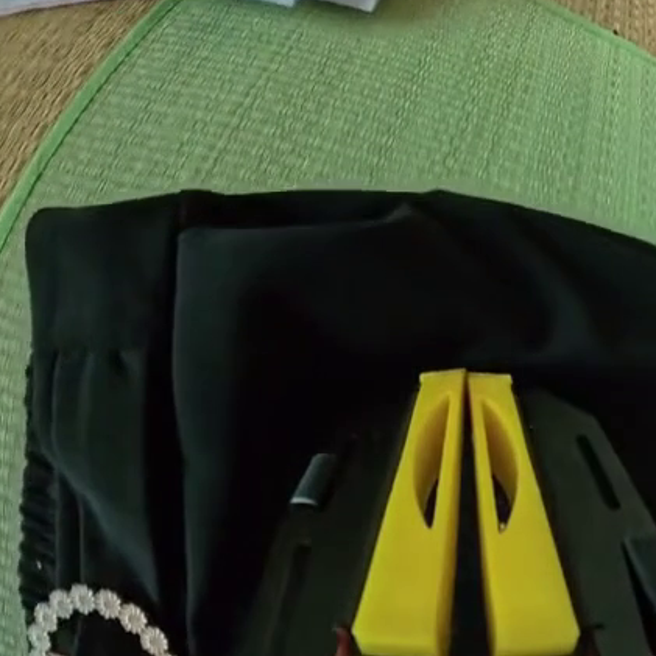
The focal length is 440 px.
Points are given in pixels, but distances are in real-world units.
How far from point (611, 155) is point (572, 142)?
0.030 m

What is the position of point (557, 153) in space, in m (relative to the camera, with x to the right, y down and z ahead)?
(0.125, -0.106, 0.223)

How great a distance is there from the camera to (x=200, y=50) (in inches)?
9.04

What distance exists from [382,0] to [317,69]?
81 mm

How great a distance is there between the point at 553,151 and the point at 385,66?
108 millimetres

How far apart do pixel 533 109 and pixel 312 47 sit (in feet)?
0.439

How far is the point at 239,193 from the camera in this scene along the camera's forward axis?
0.659 feet

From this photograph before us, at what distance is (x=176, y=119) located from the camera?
0.710 feet

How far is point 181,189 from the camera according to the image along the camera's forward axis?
0.674 feet

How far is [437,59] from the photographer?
234mm

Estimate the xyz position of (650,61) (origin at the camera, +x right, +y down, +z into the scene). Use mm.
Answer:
(237, -232, 258)

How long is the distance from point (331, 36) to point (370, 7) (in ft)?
0.104

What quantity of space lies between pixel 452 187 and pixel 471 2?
0.166 m

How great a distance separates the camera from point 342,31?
237mm

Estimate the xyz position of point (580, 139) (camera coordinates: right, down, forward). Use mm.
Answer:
(145, -122, 227)

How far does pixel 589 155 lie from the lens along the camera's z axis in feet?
0.739

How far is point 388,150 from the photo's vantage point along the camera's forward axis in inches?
8.48

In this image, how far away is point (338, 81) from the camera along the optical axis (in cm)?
22.6
